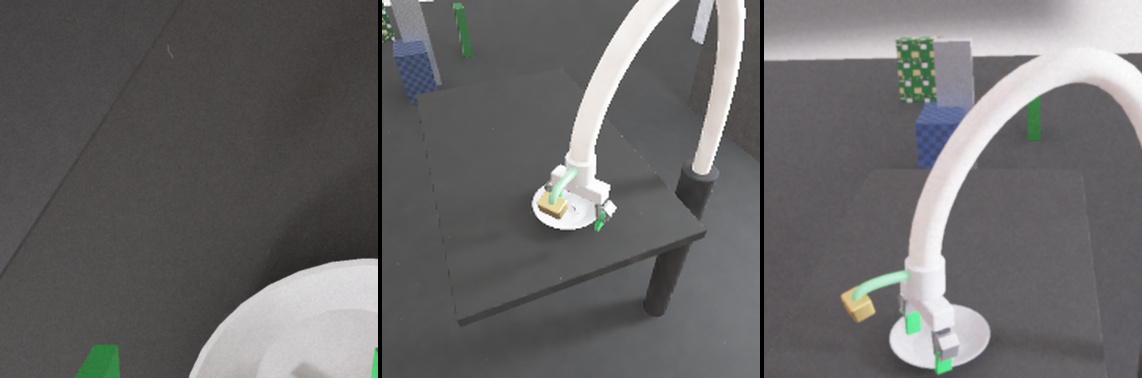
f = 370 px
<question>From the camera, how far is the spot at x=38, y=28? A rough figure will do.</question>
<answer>about 83 centimeters</answer>
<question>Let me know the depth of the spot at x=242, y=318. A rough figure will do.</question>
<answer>about 16 centimeters</answer>
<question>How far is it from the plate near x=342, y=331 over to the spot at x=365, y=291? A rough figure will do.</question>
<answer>about 3 centimeters</answer>
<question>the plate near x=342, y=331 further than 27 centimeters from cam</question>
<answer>no</answer>
